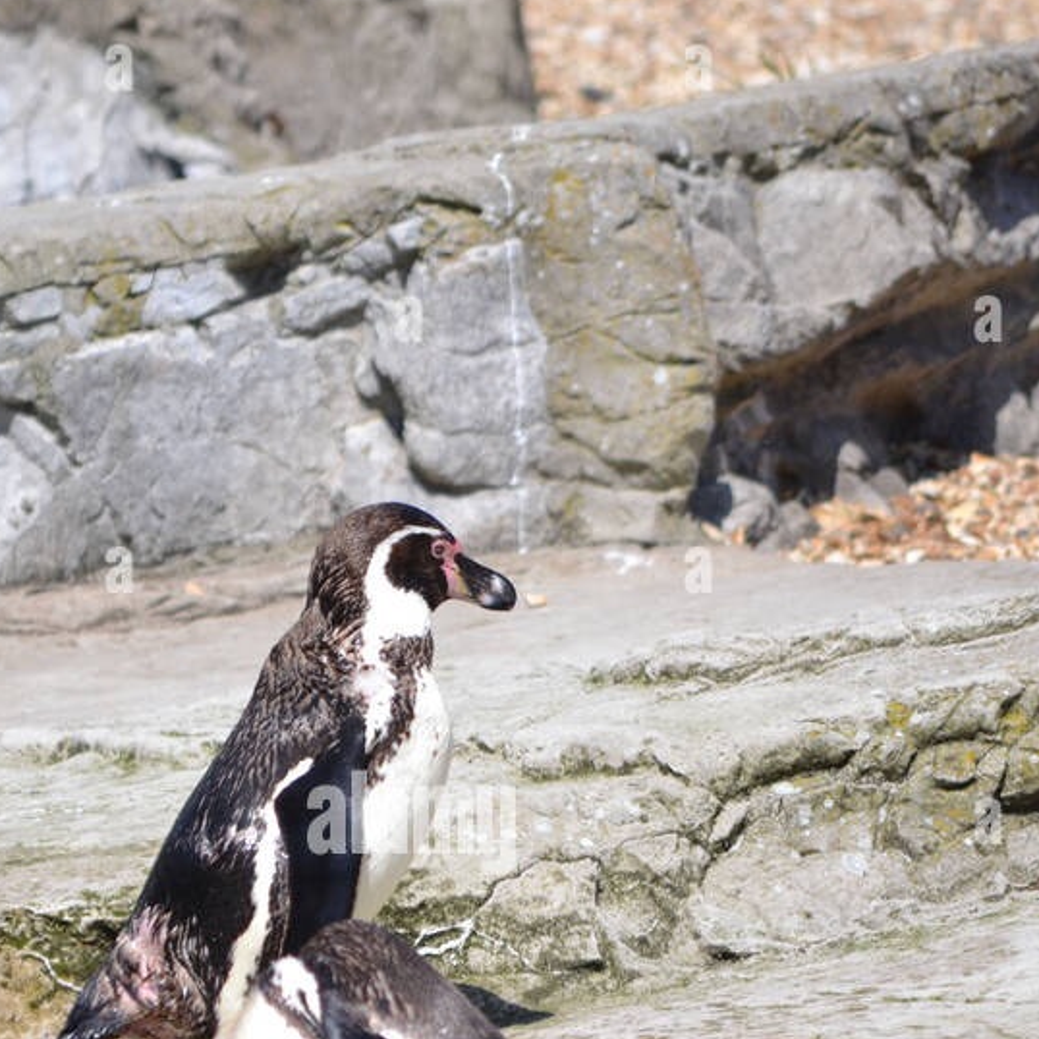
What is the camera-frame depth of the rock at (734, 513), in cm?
1870.3
